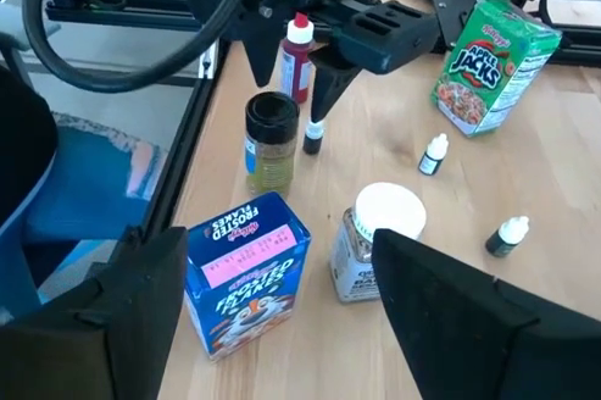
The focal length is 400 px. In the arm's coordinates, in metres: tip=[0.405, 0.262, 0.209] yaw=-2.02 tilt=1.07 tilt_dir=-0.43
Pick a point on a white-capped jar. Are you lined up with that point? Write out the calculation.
White-capped jar: at (388, 206)
Going straight down, the gripper lands: below the picture
Offset right in the picture ≈ 0.077 m
Offset up in the picture ≈ 0.097 m
Picture right, in the arm's axes = (cos(yaw), sin(yaw)) = (cos(-2.02), sin(-2.02)) = (-0.434, -0.901)
Picture up, in the arm's axes = (-sin(yaw), cos(yaw)) = (0.901, -0.434)
Move = offset right · picture right + offset up · picture up = 0.077 · (-0.434, -0.901) + 0.097 · (0.901, -0.434) = (0.054, -0.111) m
Goal = tip + move = (0.405, 0.262) + (0.054, -0.111) = (0.459, 0.151) m
Distance to move = √(0.054² + (-0.111)²) = 0.123 m
Lined up (within 0.02 m)? 0.123 ≥ 0.02, so no
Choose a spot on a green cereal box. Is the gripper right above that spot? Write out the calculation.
Green cereal box: at (507, 44)
Going straight down, the gripper lands: below the picture
Offset right in the picture ≈ 0.233 m
Offset up in the picture ≈ 0.284 m
Picture right, in the arm's axes = (cos(yaw), sin(yaw)) = (cos(-2.02), sin(-2.02)) = (-0.434, -0.901)
Picture up, in the arm's axes = (-sin(yaw), cos(yaw)) = (0.901, -0.434)
Move = offset right · picture right + offset up · picture up = 0.233 · (-0.434, -0.901) + 0.284 · (0.901, -0.434) = (0.155, -0.333) m
Goal = tip + move = (0.405, 0.262) + (0.155, -0.333) = (0.560, -0.071) m
Distance to move = √(0.155² + (-0.333)²) = 0.367 m
Lined up (within 0.02 m)? 0.367 ≥ 0.02, so no
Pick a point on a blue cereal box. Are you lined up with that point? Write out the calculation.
Blue cereal box: at (250, 243)
Going straight down, the gripper lands: below the picture
Offset right in the picture ≈ -0.012 m
Offset up in the picture ≈ 0.057 m
Picture right, in the arm's axes = (cos(yaw), sin(yaw)) = (cos(-2.02), sin(-2.02)) = (-0.434, -0.901)
Picture up, in the arm's axes = (-sin(yaw), cos(yaw)) = (0.901, -0.434)
Move = offset right · picture right + offset up · picture up = -0.012 · (-0.434, -0.901) + 0.057 · (0.901, -0.434) = (0.057, -0.014) m
Goal = tip + move = (0.405, 0.262) + (0.057, -0.014) = (0.462, 0.248) m
Distance to move = √(0.057² + (-0.014)²) = 0.059 m
Lined up (within 0.02 m)? 0.059 ≥ 0.02, so no
